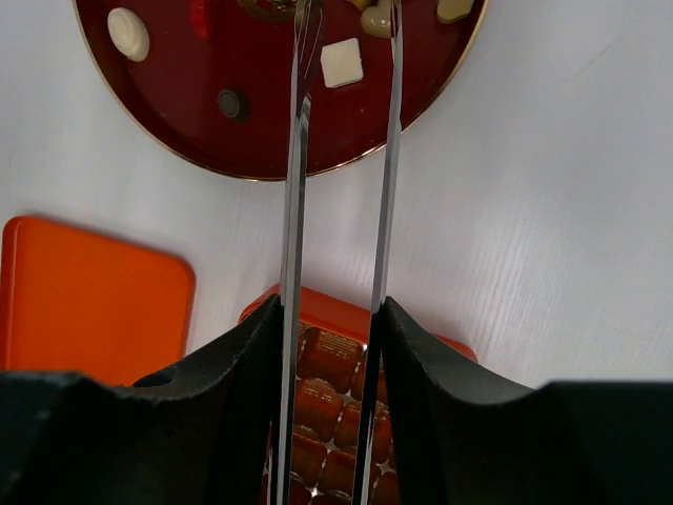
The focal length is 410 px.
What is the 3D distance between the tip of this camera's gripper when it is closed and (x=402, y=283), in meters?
0.181

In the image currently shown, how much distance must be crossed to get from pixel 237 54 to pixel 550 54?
0.224 metres

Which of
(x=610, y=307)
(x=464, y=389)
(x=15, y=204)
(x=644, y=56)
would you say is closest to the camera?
(x=464, y=389)

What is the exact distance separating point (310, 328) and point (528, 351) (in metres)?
0.168

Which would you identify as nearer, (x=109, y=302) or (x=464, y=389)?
(x=464, y=389)

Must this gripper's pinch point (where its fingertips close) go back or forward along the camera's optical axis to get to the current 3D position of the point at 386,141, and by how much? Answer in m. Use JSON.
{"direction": "forward", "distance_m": 0.136}

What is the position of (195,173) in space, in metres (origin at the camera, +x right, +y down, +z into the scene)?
(-0.117, -0.065, 0.336)

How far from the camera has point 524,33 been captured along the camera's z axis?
27.7 cm

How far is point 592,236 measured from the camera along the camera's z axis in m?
0.292

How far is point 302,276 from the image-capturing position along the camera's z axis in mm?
336

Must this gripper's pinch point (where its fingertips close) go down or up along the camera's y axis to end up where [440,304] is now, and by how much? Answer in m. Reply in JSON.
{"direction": "down", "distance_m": 0.023}

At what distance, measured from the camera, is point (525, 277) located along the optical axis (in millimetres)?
305

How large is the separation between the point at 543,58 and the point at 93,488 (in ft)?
1.078

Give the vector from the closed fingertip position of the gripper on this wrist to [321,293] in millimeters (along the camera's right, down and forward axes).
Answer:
(-11, 15, 186)

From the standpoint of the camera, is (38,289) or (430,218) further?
(38,289)

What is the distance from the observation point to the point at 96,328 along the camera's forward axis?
378mm

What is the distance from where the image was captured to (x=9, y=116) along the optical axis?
0.355 m

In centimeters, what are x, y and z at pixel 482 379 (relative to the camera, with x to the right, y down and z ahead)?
(2.6, 2.3, 7.5)

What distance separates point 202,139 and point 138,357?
0.207m

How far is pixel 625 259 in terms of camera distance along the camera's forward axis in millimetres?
292

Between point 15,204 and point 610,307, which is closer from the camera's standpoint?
point 610,307

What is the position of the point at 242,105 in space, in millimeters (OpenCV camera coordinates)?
(-71, -108, 304)

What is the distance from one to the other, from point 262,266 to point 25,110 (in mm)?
247

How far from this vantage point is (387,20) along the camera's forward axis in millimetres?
278

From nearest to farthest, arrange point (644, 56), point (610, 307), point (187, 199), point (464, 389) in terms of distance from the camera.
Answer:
1. point (464, 389)
2. point (644, 56)
3. point (610, 307)
4. point (187, 199)

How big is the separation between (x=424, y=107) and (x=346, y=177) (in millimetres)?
77

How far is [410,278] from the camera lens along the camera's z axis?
321 mm
